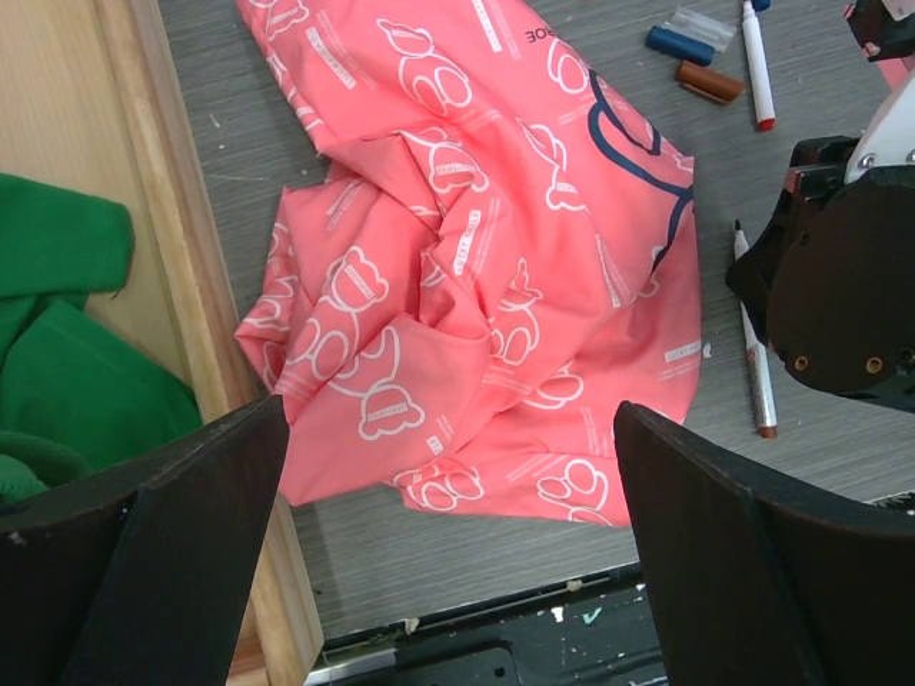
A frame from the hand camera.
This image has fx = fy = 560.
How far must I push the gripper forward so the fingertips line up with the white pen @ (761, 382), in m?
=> 0.119 metres
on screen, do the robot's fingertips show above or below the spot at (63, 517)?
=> above
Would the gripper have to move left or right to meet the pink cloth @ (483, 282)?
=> right
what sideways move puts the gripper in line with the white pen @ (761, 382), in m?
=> 0.188 metres right
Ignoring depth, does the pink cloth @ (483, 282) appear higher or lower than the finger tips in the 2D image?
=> higher
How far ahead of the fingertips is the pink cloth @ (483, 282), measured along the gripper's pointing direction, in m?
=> 0.115 metres
